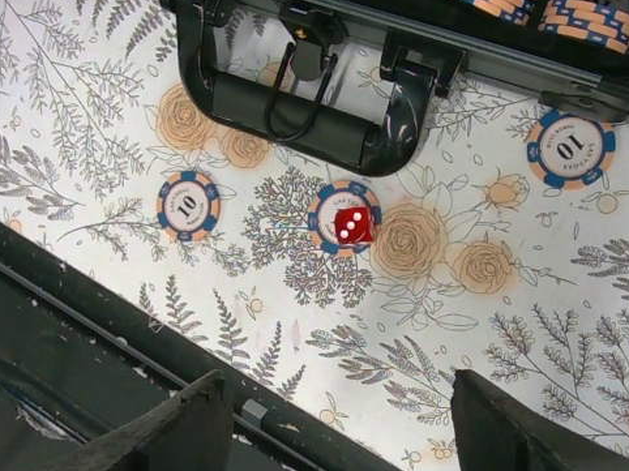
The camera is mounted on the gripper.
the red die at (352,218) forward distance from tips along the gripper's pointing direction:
134 millimetres
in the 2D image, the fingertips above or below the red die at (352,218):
below
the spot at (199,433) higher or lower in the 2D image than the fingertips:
lower
